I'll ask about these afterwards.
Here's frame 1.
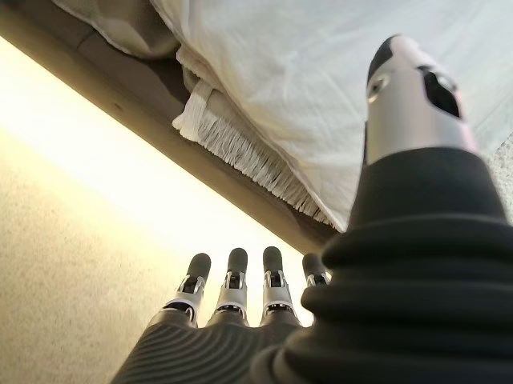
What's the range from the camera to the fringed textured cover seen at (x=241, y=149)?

26.6 centimetres

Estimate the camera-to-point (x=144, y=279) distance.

35.4 centimetres

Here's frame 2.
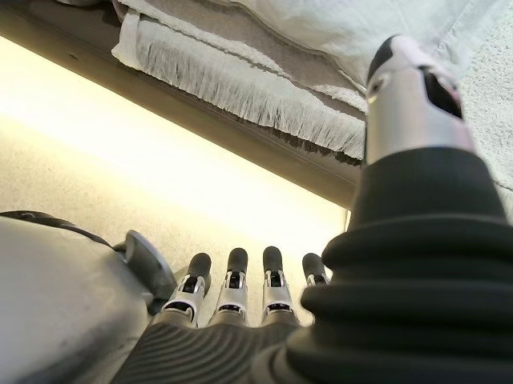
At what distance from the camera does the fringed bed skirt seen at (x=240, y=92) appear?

31.3 centimetres

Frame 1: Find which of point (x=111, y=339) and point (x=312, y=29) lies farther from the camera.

point (x=111, y=339)

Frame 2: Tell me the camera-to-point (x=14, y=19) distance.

31.0 centimetres

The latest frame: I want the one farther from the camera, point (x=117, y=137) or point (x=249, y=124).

point (x=117, y=137)

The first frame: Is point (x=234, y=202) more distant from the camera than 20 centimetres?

yes

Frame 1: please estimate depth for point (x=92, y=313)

31.3 centimetres

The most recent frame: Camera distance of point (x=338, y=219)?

51.2 centimetres

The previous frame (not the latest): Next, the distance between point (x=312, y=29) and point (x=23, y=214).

40.5 centimetres

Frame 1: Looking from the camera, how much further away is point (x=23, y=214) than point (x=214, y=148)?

5.4 centimetres

